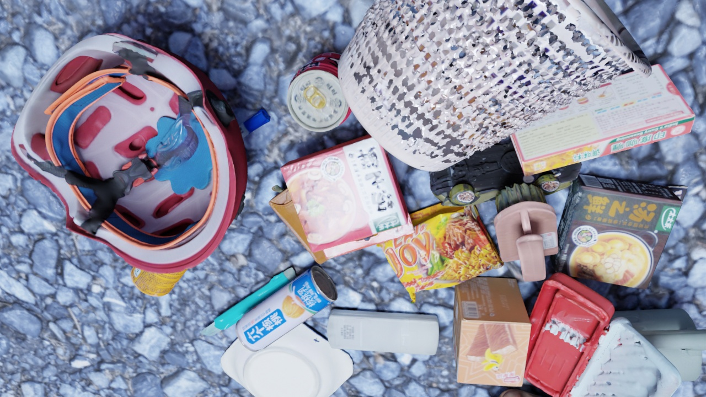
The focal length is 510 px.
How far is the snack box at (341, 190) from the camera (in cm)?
56.1
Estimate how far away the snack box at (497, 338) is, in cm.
61.9
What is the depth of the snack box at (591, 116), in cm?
50.7
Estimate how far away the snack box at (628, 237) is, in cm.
57.3
